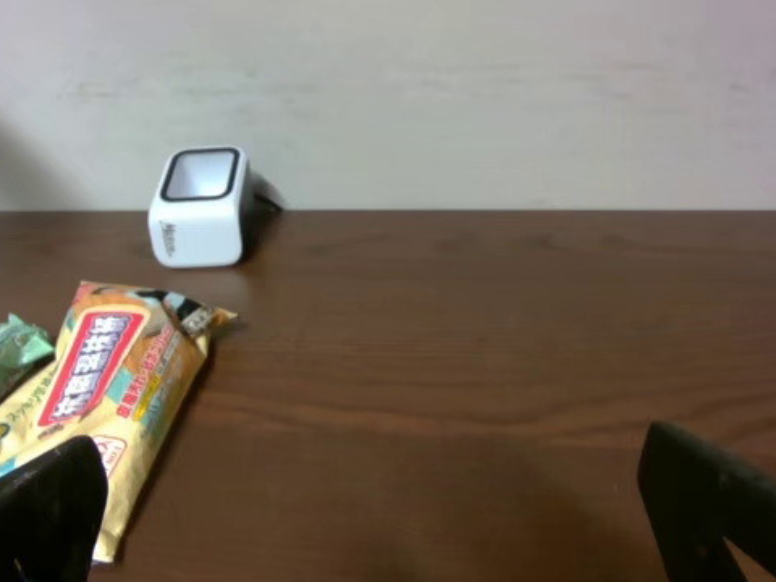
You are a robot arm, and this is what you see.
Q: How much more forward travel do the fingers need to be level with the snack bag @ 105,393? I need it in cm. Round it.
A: Approx. 18cm.
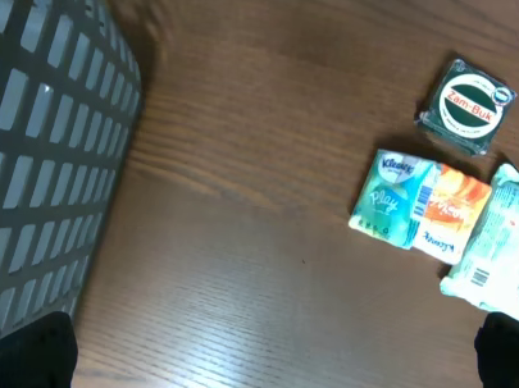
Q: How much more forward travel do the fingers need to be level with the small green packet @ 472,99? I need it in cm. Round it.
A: Approx. 29cm.
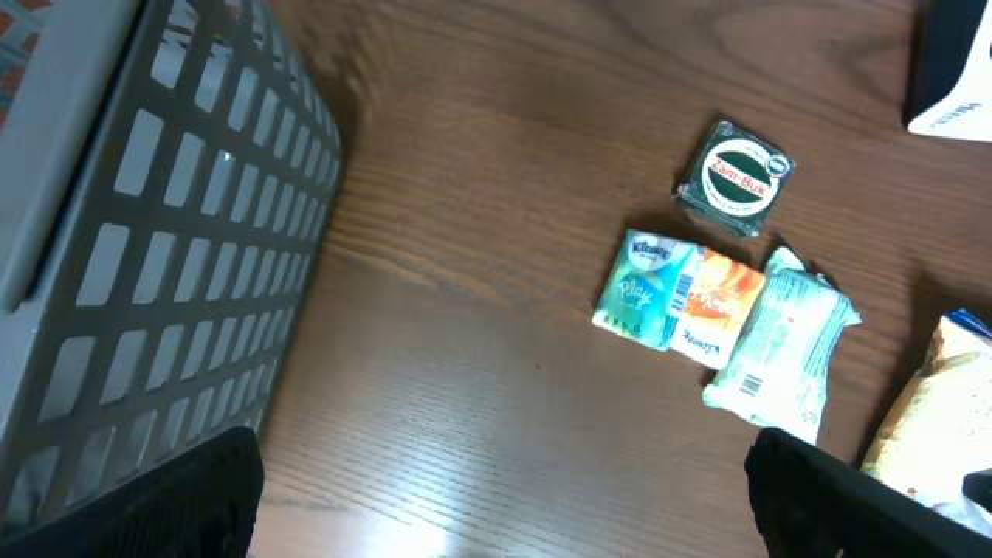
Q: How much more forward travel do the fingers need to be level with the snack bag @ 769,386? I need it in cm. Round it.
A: Approx. 21cm.
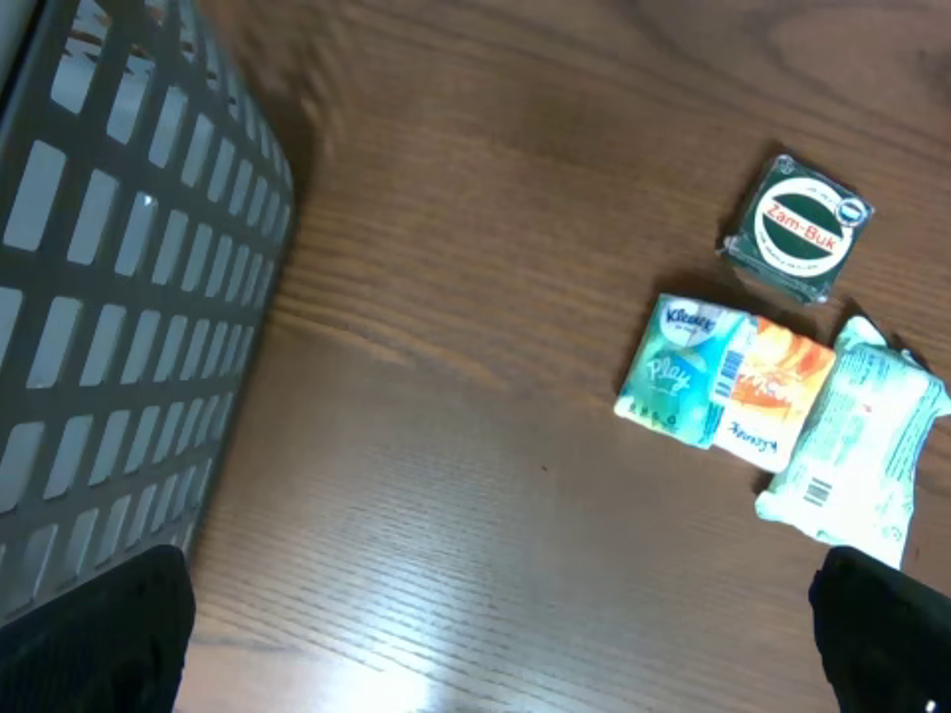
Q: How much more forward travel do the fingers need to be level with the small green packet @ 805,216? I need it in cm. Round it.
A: Approx. 29cm.
